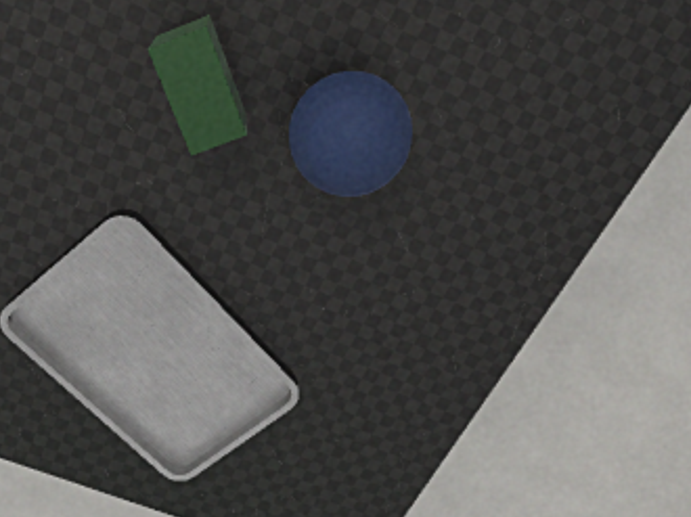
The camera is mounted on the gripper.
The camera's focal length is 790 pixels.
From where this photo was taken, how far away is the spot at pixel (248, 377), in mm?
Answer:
Along the camera's viewing axis, the spot at pixel (248, 377) is 447 mm out.
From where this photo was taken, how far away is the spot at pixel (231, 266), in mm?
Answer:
Along the camera's viewing axis, the spot at pixel (231, 266) is 423 mm out.
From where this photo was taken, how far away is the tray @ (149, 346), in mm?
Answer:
Along the camera's viewing axis, the tray @ (149, 346) is 432 mm out.
